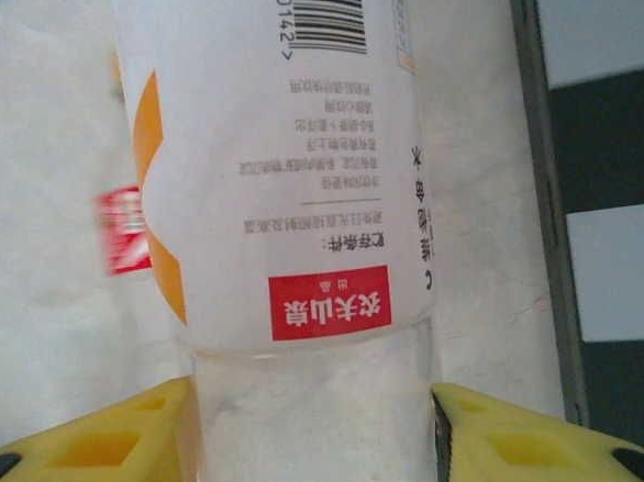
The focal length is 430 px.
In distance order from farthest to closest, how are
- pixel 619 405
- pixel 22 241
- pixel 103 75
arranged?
pixel 22 241 > pixel 103 75 > pixel 619 405

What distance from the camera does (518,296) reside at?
7.01 inches

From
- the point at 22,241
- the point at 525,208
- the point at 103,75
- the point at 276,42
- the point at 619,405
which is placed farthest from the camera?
the point at 22,241

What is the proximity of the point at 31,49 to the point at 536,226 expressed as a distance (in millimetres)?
292

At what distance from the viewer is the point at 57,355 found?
0.830ft

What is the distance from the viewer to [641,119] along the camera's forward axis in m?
0.130

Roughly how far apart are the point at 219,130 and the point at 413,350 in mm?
53

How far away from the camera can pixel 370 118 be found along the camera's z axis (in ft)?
0.243

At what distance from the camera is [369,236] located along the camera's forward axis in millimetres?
73

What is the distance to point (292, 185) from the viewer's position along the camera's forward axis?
7.0 cm

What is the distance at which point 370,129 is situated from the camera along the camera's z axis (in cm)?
7.4

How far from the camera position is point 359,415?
7.8 cm

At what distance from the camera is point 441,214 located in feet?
0.610

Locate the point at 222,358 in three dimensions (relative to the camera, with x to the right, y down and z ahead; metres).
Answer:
(-0.018, 0.021, 0.076)

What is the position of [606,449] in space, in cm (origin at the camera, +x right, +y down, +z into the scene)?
(4.2, 3.1, 6.4)

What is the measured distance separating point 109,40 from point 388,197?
9.04 inches

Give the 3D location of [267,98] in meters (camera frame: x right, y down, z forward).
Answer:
(-0.009, -0.023, 0.069)

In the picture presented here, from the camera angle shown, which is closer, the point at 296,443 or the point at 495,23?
the point at 296,443

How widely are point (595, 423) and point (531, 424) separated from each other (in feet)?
0.282

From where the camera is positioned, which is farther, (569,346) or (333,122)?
(569,346)

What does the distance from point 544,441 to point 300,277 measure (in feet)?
0.156

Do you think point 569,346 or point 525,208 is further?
point 525,208

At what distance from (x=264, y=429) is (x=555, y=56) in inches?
5.38
